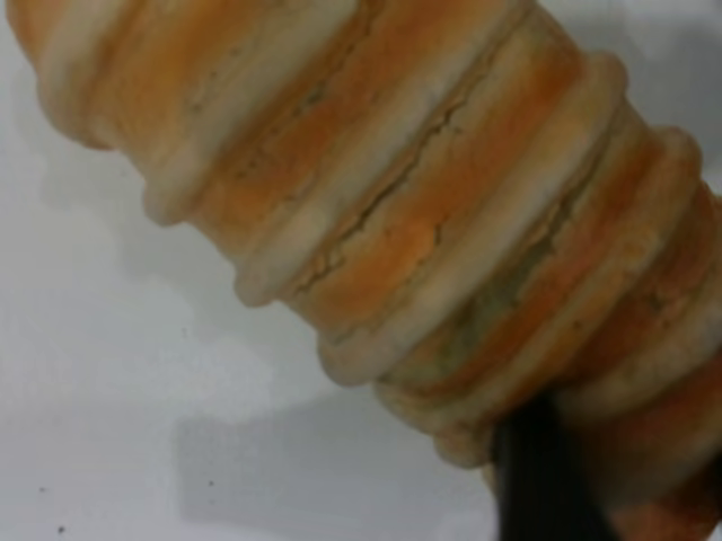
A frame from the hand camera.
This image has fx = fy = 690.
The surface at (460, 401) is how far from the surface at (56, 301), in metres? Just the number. 0.092
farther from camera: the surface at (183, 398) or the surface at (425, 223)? surface at (183, 398)
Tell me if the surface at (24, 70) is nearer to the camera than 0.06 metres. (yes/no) No
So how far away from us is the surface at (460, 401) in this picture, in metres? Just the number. 0.105
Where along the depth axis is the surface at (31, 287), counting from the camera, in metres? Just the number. 0.147
